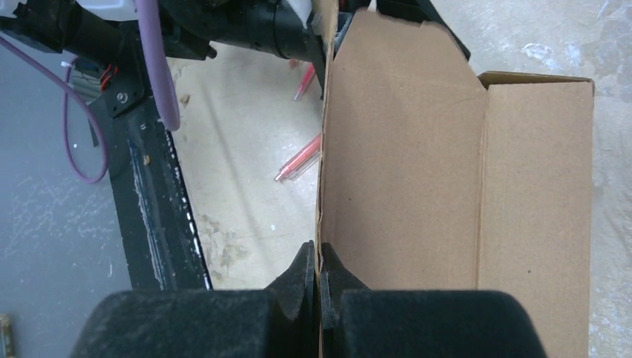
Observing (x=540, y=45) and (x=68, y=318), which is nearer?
(x=540, y=45)

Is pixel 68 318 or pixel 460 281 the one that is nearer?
pixel 460 281

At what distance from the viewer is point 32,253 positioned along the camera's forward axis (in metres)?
0.49

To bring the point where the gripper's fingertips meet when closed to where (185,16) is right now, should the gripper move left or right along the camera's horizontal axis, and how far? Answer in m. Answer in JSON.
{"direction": "left", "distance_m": 0.094}

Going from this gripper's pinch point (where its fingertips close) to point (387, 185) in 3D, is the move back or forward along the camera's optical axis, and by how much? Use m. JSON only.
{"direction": "forward", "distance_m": 0.022}

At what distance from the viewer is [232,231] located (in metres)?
0.35

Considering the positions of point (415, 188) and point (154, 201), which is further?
point (154, 201)

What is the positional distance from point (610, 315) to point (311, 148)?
265 mm

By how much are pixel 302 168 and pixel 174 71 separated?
23.0 centimetres

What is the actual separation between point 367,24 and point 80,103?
0.46 meters

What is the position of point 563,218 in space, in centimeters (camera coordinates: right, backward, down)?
(12.8, -16.9, 1.9)

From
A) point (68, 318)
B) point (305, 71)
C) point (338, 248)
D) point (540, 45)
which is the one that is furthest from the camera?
point (68, 318)

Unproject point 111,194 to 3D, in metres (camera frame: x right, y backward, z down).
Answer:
(-0.280, -0.428, 0.016)

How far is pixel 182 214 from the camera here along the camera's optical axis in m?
0.38

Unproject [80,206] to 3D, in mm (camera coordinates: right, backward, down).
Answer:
(-339, -451, 33)

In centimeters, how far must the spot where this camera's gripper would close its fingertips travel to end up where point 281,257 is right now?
19.0

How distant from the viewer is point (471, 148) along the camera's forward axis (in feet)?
0.58

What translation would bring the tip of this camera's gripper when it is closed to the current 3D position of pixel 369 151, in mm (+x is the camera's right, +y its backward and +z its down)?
(27, -22, -52)

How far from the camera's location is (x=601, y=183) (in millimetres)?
231

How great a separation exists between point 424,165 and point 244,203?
22.7cm

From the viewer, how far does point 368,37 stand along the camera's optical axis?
0.18m

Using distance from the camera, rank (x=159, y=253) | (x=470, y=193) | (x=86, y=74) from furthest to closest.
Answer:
(x=86, y=74) → (x=159, y=253) → (x=470, y=193)

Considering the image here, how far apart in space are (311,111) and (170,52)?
13.8 cm

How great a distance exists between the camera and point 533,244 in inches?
6.72

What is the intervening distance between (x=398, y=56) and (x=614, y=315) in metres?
0.23

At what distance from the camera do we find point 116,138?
0.44 meters

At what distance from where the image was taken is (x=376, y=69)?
175 mm
